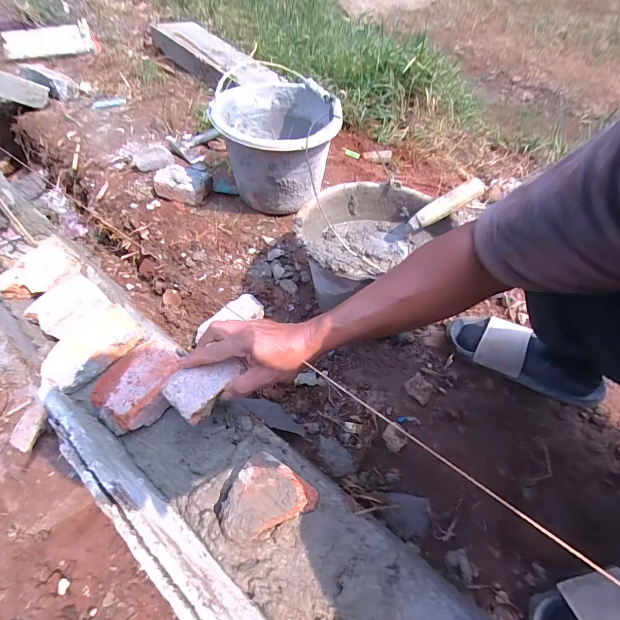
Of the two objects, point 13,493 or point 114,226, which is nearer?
point 13,493

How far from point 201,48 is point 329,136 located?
992mm

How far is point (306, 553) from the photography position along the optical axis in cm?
35.0

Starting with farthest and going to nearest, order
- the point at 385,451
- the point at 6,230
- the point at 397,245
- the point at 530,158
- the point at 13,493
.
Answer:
the point at 530,158, the point at 6,230, the point at 397,245, the point at 385,451, the point at 13,493

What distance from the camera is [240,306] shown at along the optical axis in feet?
2.153

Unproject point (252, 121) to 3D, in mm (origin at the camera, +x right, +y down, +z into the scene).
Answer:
(-132, -437, 789)

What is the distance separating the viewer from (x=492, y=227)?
291mm

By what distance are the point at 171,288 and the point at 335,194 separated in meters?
0.382

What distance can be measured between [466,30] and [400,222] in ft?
6.202

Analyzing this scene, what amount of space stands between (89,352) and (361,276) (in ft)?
1.270

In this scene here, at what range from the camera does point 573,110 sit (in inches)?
50.79

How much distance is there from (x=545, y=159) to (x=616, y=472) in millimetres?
851

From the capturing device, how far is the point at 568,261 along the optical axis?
24.1cm

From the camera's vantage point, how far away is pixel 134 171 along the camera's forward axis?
88.4 centimetres

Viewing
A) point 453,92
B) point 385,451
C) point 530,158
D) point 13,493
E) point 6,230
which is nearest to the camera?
point 13,493

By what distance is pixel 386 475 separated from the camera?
0.519 m

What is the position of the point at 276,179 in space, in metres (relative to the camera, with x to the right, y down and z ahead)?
(-0.066, -0.257, 0.675)

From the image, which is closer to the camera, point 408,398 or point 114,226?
point 408,398

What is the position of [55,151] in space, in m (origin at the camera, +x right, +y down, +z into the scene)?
(-0.755, -0.468, 1.010)

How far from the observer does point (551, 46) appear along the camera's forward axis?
1.674 meters

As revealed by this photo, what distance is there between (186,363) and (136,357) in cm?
12.0

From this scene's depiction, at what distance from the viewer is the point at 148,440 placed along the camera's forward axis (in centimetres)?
42.4

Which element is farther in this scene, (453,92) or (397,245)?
(453,92)
